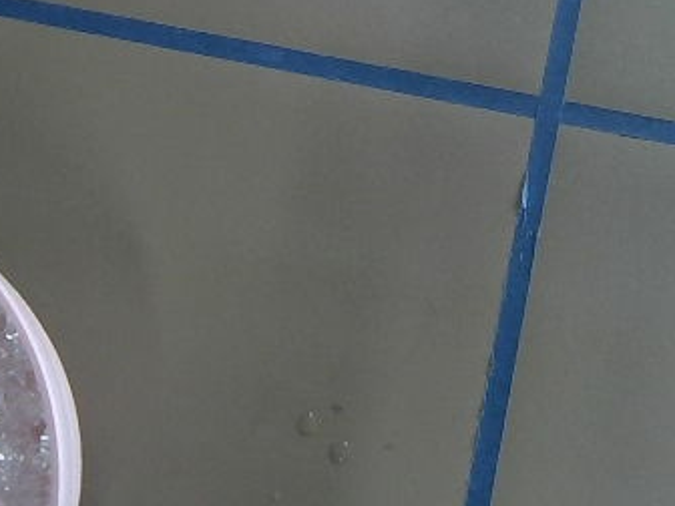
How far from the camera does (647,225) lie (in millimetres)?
378

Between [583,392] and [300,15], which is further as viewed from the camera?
[300,15]

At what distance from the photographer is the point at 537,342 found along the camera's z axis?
37.7 centimetres

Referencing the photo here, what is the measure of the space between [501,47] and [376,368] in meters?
0.146

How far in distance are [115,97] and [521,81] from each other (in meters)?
0.173

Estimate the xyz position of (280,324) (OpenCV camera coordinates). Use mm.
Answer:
(-23, 29, 386)

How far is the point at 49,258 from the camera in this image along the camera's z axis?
0.397m

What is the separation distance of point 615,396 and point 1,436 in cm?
23.5

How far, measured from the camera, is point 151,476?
383 millimetres

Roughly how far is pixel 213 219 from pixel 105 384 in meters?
0.079

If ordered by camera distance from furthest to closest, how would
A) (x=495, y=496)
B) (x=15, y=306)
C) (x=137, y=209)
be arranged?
(x=137, y=209) → (x=495, y=496) → (x=15, y=306)

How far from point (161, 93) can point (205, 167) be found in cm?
3.8

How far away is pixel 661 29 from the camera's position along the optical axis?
387mm

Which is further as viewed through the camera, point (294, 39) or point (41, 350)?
point (294, 39)

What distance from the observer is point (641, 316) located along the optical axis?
1.229 ft

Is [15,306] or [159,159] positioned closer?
[15,306]

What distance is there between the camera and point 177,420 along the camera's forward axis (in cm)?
38.5

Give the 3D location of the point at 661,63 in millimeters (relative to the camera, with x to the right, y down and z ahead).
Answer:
(139, -81, 385)

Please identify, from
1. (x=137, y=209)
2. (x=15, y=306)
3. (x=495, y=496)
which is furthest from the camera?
(x=137, y=209)

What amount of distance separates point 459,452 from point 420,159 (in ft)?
0.399

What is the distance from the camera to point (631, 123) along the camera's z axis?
38.4 centimetres

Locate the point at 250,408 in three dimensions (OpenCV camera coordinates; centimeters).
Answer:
(-3.5, 6.3, 38.3)

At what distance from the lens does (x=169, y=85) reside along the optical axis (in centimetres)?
40.1
